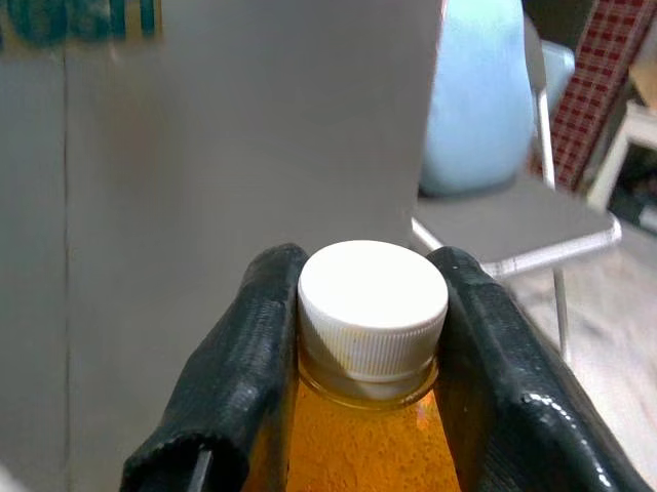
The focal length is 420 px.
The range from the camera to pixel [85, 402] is 0.370 m.
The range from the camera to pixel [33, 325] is 0.305 m.
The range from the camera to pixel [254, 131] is 0.318 m.
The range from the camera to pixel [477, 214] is 0.841 m.
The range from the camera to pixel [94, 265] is 0.305 m.
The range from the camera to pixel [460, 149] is 0.837 m.
